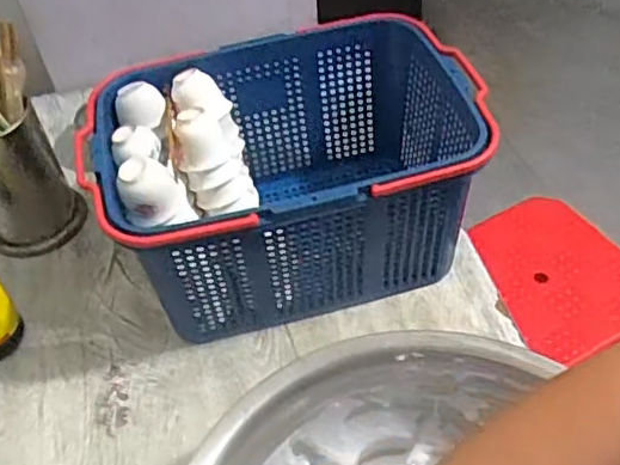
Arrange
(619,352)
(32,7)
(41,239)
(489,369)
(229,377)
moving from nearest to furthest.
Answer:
(619,352) < (489,369) < (229,377) < (41,239) < (32,7)

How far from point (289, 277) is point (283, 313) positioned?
0.05 metres

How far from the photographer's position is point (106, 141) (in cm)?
63.0

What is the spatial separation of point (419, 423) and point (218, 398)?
191 mm

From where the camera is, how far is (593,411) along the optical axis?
0.32 m

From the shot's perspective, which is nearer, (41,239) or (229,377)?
(229,377)

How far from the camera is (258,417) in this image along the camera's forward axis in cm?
51.2

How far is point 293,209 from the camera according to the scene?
0.55m

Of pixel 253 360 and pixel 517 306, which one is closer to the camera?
pixel 253 360

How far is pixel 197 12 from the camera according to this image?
3.271 feet

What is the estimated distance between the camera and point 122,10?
963 millimetres

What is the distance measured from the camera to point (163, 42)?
40.34 inches

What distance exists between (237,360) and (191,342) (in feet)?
0.16

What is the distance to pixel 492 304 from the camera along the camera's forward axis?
2.265ft

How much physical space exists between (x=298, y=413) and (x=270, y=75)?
37.6cm

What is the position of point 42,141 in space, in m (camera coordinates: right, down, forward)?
(-0.294, -0.100, 0.754)

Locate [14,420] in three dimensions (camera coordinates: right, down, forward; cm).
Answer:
(-27.9, 17.7, 64.1)

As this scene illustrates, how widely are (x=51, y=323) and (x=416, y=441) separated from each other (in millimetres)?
389

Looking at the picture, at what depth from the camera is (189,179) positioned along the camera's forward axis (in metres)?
0.67

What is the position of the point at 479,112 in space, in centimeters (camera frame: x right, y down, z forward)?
(14.7, -10.4, 60.4)

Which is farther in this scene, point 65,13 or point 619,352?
point 65,13

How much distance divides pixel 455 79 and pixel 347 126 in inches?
6.82

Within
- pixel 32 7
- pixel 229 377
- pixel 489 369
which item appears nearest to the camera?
pixel 489 369
